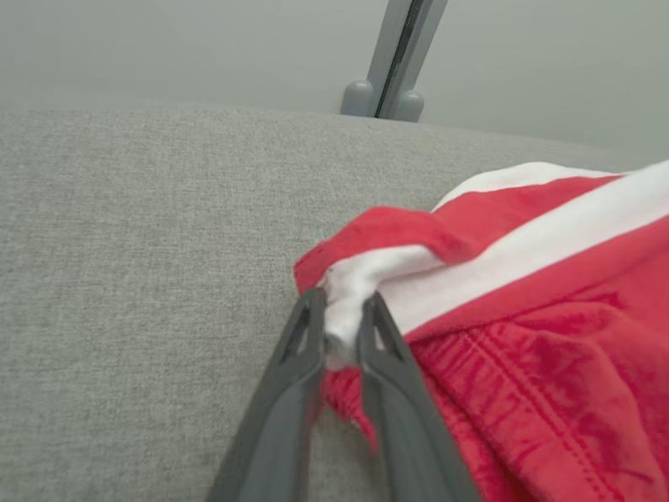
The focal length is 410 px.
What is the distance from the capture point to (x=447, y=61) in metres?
0.564

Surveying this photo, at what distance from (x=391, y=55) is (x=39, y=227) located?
513 mm

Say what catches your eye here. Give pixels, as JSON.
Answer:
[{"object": "red cloth", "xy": [611, 353]}]

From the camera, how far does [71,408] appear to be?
0.372 feet

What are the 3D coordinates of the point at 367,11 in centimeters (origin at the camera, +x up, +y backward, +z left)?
(29.3, -51.0, -4.2)

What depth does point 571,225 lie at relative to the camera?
163mm

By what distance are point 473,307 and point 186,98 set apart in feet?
1.774

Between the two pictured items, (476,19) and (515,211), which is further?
(476,19)

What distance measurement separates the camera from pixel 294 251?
0.561 feet

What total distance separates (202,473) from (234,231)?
0.093 m

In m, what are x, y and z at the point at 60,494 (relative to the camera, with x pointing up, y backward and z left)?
(-0.060, -0.099, 0.068)

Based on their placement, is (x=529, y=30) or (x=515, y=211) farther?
(x=529, y=30)

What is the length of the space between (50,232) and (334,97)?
0.498 m

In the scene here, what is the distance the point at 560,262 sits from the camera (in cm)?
15.0

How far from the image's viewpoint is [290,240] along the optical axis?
0.175m

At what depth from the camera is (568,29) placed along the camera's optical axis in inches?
21.48

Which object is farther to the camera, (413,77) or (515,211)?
(413,77)

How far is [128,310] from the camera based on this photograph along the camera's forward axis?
0.138 m
